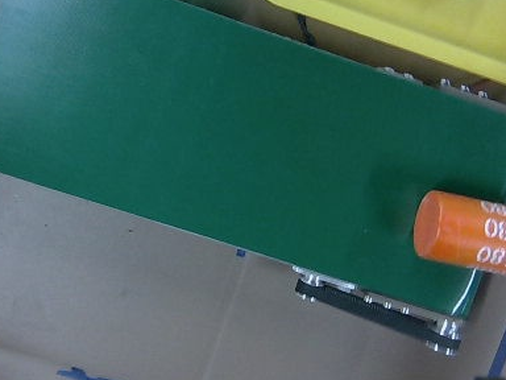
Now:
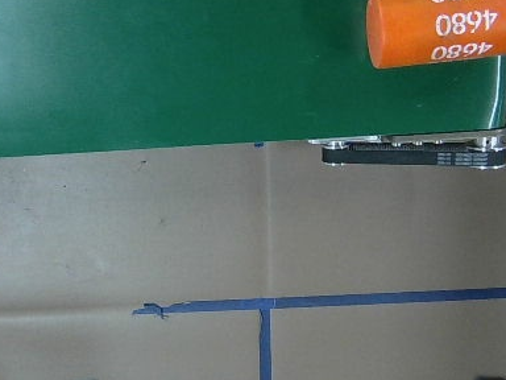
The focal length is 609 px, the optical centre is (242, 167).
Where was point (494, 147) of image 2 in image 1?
[452, 334]
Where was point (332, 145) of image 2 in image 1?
[309, 280]
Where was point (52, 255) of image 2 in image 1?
[4, 286]
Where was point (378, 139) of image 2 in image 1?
[354, 289]
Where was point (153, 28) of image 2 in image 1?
[199, 118]
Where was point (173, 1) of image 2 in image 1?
[225, 103]
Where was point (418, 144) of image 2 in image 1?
[386, 307]
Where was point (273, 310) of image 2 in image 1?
out of view
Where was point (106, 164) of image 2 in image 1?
[94, 219]
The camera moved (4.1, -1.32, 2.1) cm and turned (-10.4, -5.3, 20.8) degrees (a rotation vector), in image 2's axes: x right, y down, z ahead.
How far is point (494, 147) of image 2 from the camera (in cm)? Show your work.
Match in image 1: (452, 334)
Lens distortion: small
With the camera's turn undone = (452, 334) rotated by (10.4, 5.3, -20.8) degrees = (538, 130)
Disparity in x = 538 - 494 = 44 px
Pixels from centre = 538 - 242 = 296 px
Depth = (focal length * move right - pixels from centre * move ahead) / disparity = (609 * 4.1 - 296 * 2.1) / 44 = (2496.9 - 621.6) / 44 = 1875.3 / 44 = 42.6 cm
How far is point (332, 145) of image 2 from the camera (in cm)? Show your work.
Match in image 1: (309, 280)
Lens distortion: small
With the camera's turn undone = (309, 280) rotated by (10.4, 5.3, -20.8) degrees = (381, 130)
Disparity in x = 381 - 332 = 49 px
Pixels from centre = 381 - 242 = 139 px
Depth = (focal length * move right - pixels from centre * move ahead) / disparity = (609 * 4.1 - 139 * 2.1) / 49 = (2496.9 - 291.9) / 49 = 2205 / 49 = 45.0 cm
